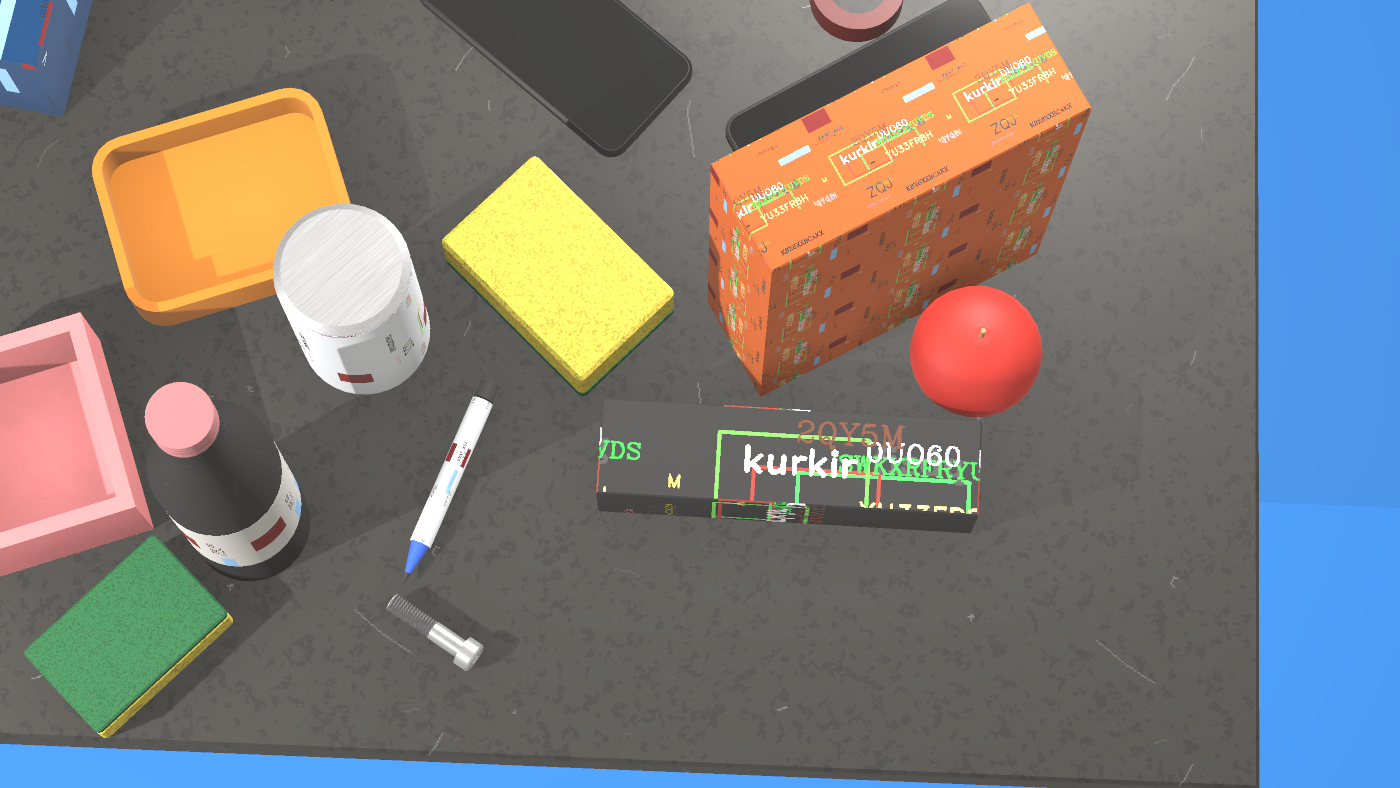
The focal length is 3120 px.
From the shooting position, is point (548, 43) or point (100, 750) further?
point (100, 750)

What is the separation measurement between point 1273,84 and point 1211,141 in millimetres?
815

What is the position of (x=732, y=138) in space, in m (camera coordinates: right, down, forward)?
(0.017, -0.133, 1.623)

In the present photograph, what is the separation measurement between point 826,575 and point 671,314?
0.157 m

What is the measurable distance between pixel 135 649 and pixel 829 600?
1.134 feet

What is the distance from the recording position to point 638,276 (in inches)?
62.08

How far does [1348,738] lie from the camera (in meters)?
2.297

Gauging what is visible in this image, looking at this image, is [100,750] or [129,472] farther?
[100,750]

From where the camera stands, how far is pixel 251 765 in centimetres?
228.9

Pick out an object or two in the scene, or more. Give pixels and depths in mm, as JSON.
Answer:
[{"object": "box", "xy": [890, 198], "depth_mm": 1384}, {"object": "tray", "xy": [213, 201], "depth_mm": 1619}]

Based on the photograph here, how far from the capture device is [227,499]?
1425mm

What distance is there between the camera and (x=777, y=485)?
154.1 centimetres

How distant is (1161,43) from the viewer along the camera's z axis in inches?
64.77

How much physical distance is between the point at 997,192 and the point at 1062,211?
17.9 cm

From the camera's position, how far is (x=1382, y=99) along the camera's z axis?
2.418 m

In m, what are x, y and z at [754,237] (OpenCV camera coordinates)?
(0.024, -0.069, 1.379)

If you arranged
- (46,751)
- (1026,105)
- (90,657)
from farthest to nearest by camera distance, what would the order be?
(46,751) → (90,657) → (1026,105)

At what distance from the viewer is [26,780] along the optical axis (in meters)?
2.286
